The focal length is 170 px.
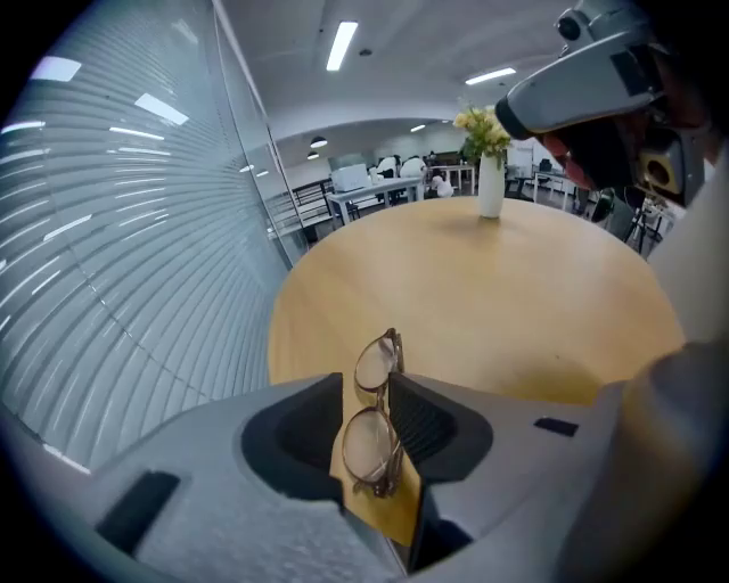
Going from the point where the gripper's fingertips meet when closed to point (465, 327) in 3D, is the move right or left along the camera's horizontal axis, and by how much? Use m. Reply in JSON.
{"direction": "right", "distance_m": 0.113}

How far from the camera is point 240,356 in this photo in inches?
12.25

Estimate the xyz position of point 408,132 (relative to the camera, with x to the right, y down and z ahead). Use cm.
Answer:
(129.8, -461.9, 391.2)

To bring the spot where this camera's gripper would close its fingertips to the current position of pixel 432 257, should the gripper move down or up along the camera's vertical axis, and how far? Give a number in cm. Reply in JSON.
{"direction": "up", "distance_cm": 11.8}

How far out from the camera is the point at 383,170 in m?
2.97

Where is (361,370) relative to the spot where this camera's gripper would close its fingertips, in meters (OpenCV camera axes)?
(-0.010, 0.022, 0.042)

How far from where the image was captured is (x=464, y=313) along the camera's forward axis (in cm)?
20.3

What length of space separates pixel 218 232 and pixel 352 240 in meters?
0.38

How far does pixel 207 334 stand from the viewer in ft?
0.79

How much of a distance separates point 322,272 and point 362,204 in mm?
4458

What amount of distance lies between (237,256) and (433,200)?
83.4 centimetres

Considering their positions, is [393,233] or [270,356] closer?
[270,356]

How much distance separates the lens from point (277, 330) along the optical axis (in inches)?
10.39

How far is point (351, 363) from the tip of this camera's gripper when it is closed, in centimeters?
8.6

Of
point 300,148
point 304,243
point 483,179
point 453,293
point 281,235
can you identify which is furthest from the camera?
point 300,148

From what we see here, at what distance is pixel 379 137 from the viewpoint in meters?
3.94

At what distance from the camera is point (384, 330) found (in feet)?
0.70

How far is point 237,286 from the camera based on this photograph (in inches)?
15.86

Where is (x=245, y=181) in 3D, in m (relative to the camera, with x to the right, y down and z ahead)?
(-0.571, -0.524, 0.652)

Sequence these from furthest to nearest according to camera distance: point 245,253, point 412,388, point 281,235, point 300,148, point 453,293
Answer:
point 300,148
point 281,235
point 245,253
point 453,293
point 412,388

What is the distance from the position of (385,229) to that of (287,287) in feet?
1.13

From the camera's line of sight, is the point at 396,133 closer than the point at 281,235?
No

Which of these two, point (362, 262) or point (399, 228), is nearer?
point (362, 262)

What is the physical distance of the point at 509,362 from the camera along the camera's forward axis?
136 millimetres

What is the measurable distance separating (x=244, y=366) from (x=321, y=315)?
0.754 feet

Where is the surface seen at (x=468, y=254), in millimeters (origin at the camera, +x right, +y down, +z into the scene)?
(209, -71, 309)

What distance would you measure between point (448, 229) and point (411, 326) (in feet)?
1.12
